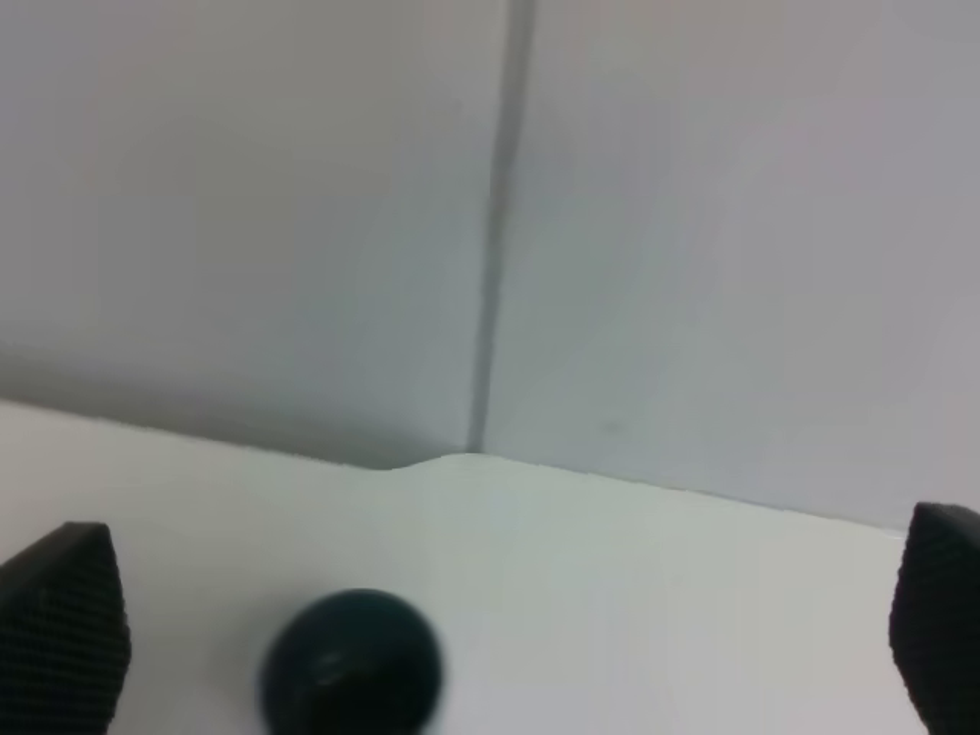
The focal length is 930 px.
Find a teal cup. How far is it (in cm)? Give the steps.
Pixel: (351, 669)
Endpoints: (264, 662), (441, 662)
Span in pixels = 441 - 264 = 177 px
Real span ≈ 6.9 cm
Depth = focal length × real span / span in pixels = 930 × 6.9 / 177 = 36.3 cm
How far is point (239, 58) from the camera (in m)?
0.38
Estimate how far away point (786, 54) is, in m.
0.34
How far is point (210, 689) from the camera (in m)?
0.45
